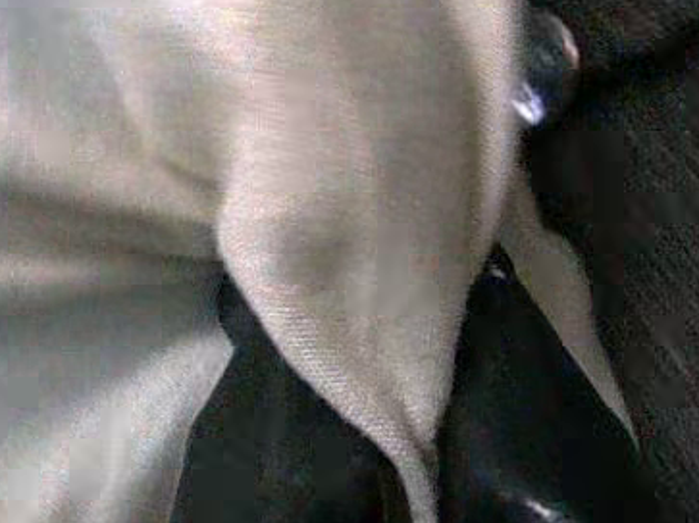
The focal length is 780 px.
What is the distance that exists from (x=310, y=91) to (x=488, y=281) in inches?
0.87

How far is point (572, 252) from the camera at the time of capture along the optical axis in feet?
0.31

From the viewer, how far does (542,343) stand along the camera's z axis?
0.216ft

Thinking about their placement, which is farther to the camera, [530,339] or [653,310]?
[653,310]

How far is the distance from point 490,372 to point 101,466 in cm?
4.1

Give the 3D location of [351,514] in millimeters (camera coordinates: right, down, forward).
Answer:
(0, 19, 60)

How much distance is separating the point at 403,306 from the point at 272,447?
15 mm

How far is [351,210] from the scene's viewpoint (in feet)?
0.20

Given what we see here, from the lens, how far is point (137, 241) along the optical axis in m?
0.07

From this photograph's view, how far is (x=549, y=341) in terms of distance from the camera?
0.217 ft

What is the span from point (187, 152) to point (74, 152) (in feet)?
0.04

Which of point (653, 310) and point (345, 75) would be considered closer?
point (345, 75)

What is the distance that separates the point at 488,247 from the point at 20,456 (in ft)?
0.17

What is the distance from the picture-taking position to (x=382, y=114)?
0.06 metres

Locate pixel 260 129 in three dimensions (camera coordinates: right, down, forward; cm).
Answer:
(-0.7, -1.1, 6.2)

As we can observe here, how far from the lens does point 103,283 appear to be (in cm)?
7.8

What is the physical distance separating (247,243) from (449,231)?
0.02 metres

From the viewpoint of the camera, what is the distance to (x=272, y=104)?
2.42 inches

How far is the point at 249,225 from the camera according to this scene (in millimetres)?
62

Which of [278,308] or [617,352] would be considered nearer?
[278,308]

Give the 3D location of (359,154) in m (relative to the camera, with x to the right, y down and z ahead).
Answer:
(0.001, -0.009, 0.062)
